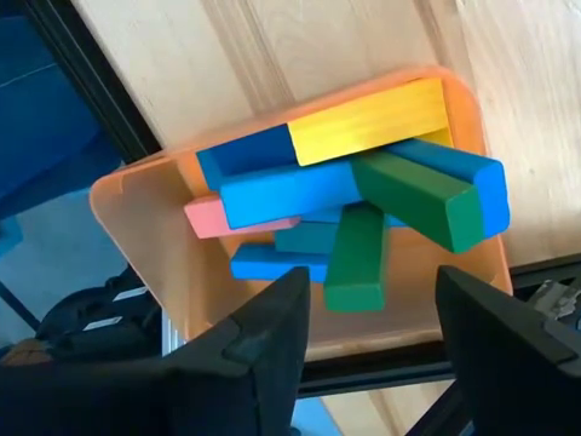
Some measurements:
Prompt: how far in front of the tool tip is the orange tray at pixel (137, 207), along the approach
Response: 0.104 metres

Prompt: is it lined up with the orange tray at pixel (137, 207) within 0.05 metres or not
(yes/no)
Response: no

